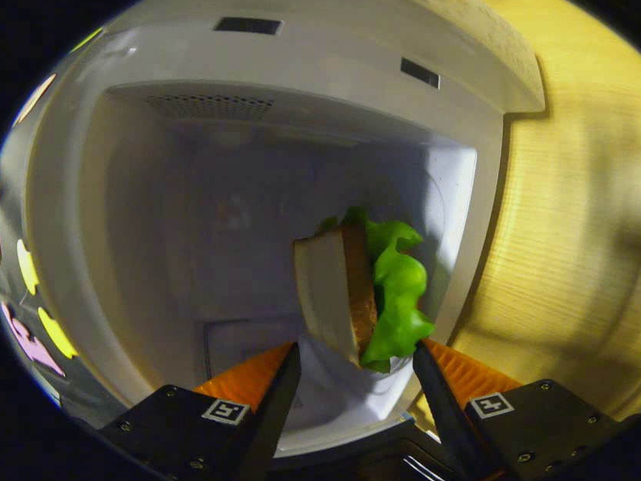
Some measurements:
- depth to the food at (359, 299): 116 millimetres
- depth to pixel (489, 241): 141 millimetres
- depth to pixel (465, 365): 93 millimetres
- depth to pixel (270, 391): 89 millimetres
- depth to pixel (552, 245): 98 millimetres
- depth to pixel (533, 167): 105 millimetres
